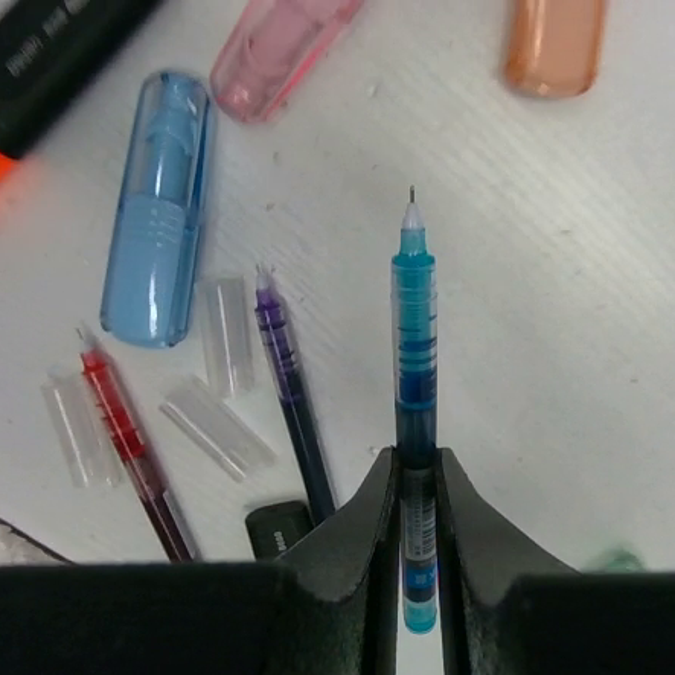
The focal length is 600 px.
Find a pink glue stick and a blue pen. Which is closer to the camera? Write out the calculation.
Pink glue stick: pixel (279, 38), depth ≈ 17.1 cm
Blue pen: pixel (415, 265), depth ≈ 11.7 cm
Compare the depths: 11.7 < 17.1
Closer: blue pen
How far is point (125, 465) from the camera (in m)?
0.21
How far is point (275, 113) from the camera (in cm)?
18.7
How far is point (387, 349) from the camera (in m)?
0.21
